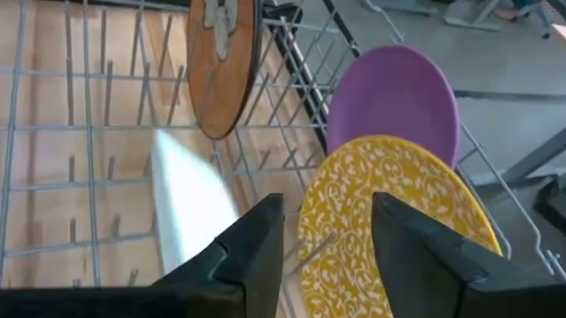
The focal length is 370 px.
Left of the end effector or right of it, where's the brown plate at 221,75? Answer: Relative to the gripper, the brown plate at 221,75 is on the left.
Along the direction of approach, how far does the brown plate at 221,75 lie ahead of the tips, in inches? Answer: The remaining forward travel before the fingers are even with the brown plate at 221,75 is 11.9 inches.
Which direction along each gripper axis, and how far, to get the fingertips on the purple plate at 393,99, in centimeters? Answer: In the end effector's frame, the offset from the fingertips to the purple plate at 393,99 is 8.6 centimeters right, 4.0 centimeters down and 30.9 centimeters forward.
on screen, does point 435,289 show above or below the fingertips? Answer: In the 2D image, point 435,289 is below the fingertips.
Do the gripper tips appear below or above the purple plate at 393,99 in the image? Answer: The gripper tips appear below the purple plate at 393,99 in the image.
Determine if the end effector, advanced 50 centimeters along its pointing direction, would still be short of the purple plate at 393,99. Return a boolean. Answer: False
